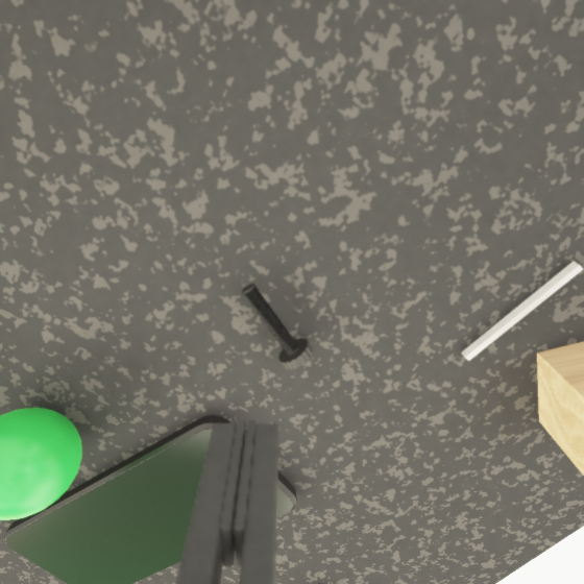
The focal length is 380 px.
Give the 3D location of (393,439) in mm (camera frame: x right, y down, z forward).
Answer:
(50, 72, 187)

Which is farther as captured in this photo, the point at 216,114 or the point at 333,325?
the point at 333,325

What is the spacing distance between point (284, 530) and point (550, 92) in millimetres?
237

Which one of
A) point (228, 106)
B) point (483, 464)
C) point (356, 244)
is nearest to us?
point (228, 106)

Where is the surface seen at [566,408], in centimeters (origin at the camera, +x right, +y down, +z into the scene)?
(11.1, 4.7, 15.4)

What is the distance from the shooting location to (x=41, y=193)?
5.31 inches

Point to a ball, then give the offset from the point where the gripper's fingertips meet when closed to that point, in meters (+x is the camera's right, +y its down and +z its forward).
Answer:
(35, 460), offset (-0.085, 0.022, 0.035)

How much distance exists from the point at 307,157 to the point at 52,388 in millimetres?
150

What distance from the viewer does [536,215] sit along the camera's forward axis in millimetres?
140

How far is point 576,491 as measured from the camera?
0.20 meters

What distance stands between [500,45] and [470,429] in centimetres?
15.9

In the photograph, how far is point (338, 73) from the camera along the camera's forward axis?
0.12 metres

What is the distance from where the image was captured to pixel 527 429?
18.5 centimetres

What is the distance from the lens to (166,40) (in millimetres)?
116

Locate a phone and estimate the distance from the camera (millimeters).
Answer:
[126, 514], 196 millimeters

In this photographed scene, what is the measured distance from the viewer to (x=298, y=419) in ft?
0.59

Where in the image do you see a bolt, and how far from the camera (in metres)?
(292,348), 0.153 metres

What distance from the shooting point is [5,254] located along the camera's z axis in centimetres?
14.4

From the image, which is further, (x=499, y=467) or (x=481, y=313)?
(x=499, y=467)

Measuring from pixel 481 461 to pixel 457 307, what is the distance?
0.09 meters
